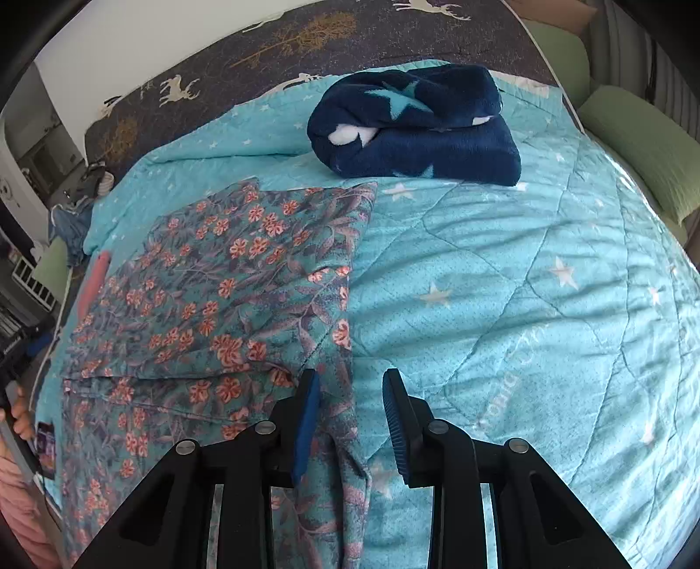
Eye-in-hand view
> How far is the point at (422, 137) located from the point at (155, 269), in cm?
32.4 centimetres.
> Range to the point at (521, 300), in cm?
14.5 centimetres.
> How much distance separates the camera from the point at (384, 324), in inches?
6.0 inches.
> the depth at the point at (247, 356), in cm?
14.6 centimetres.
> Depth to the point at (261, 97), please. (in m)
0.532 metres.
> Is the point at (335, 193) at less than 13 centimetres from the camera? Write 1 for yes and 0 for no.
0
